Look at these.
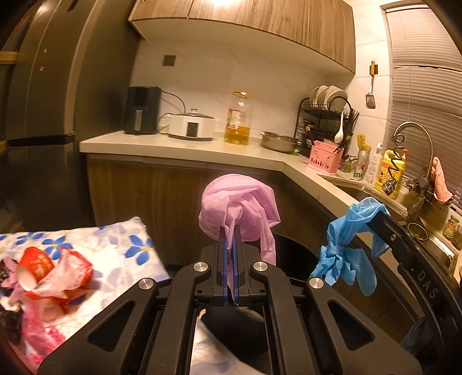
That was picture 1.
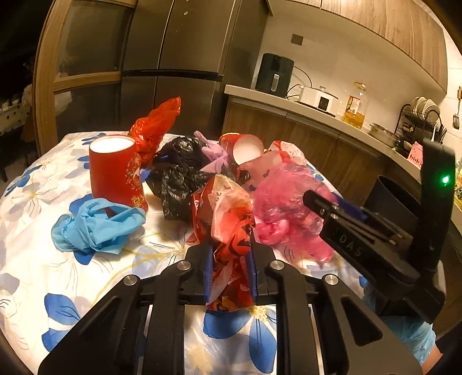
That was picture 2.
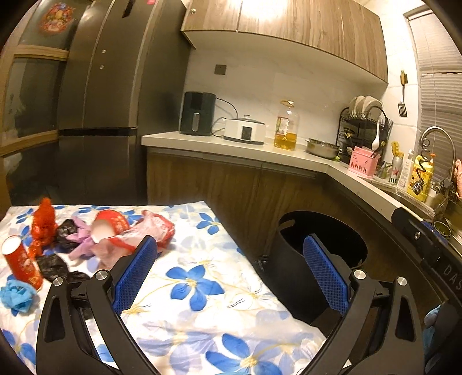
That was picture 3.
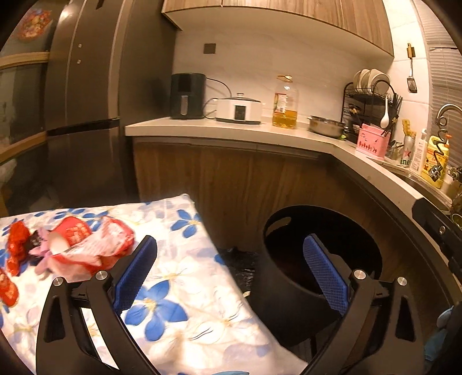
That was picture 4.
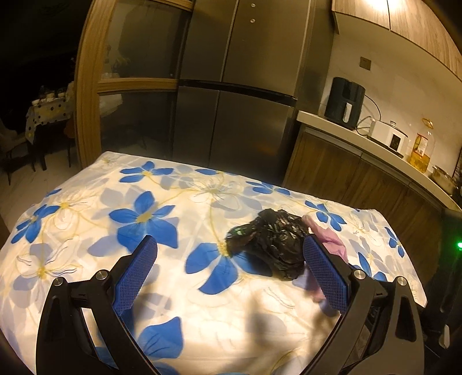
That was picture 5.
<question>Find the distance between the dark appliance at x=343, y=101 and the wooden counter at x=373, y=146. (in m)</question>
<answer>Approximately 0.394 metres.</answer>
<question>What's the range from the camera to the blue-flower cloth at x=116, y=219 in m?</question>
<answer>It's roughly 0.191 metres from the lens.</answer>
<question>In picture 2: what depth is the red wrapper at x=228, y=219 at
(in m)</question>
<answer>I'd estimate 0.102 metres.</answer>
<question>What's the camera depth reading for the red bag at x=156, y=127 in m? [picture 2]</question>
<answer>0.245 metres.</answer>
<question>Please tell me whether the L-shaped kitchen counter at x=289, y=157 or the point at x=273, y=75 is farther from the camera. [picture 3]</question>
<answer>My answer is the point at x=273, y=75.</answer>
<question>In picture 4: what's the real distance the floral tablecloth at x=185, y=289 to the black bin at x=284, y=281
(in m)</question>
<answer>About 0.150 metres.</answer>
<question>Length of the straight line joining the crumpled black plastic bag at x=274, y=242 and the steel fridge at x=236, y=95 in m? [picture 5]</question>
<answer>I'd say 0.743 metres.</answer>
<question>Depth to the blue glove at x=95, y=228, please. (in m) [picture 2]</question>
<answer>It's roughly 0.115 metres from the lens.</answer>
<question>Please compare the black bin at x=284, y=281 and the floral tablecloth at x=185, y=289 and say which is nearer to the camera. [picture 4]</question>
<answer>Closer: the black bin</answer>
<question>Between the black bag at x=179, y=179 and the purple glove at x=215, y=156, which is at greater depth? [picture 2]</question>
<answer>It would be the purple glove.</answer>
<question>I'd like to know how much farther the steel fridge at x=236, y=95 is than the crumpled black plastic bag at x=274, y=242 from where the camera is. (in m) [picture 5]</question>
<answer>Estimated 0.572 metres.</answer>
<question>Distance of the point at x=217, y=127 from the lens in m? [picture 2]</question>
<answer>The point at x=217, y=127 sits about 0.940 metres away.</answer>
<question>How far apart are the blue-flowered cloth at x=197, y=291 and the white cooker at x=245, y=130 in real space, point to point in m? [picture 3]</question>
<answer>Estimated: 0.940 metres.</answer>
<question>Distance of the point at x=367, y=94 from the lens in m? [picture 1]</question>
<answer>The camera is 0.768 metres from the point at x=367, y=94.</answer>
